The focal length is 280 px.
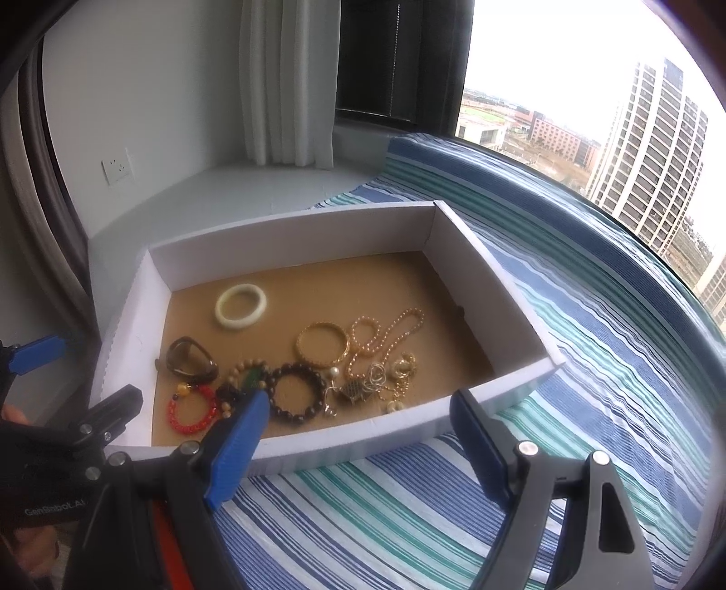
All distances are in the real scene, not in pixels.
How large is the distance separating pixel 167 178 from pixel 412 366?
3.064 feet

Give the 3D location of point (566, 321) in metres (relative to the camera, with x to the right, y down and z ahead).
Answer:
(0.350, 0.013, 0.380)

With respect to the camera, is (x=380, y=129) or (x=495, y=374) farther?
(x=380, y=129)

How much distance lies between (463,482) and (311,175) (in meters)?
0.754

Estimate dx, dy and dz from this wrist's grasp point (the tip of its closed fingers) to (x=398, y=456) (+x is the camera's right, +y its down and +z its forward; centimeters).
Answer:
(3.8, 10.5, 12.2)

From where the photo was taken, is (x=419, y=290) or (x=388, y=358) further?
(x=419, y=290)

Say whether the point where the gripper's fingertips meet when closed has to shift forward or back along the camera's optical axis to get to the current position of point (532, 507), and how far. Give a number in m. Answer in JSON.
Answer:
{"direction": "back", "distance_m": 0.079}

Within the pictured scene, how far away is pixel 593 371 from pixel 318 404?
1.338 ft

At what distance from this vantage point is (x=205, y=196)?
0.628 metres

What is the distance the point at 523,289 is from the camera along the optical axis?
1.377 ft

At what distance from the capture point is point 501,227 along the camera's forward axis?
54.4 centimetres

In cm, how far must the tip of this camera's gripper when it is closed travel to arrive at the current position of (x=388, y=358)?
20.2

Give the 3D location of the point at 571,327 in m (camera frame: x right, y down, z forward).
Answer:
(0.357, 0.023, 0.371)

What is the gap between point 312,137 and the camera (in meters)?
0.677

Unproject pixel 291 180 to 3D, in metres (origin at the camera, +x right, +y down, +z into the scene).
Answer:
(-0.182, -0.358, 0.676)

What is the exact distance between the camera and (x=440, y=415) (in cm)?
19.3

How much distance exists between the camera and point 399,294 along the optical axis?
39.4 cm

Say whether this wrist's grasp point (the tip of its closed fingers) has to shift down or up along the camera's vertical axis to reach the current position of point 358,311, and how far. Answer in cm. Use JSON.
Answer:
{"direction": "up", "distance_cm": 4.0}

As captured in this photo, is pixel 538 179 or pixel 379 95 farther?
pixel 379 95

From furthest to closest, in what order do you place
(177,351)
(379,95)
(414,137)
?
(379,95), (414,137), (177,351)

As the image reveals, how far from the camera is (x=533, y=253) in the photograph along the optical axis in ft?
1.619

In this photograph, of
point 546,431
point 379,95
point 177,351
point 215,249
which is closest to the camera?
point 546,431

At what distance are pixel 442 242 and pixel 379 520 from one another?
366 millimetres

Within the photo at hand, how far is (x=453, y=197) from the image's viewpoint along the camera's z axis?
23.21 inches

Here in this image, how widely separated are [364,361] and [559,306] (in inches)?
14.26

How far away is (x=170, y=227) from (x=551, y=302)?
819 millimetres

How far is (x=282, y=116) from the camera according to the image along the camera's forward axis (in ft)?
2.076
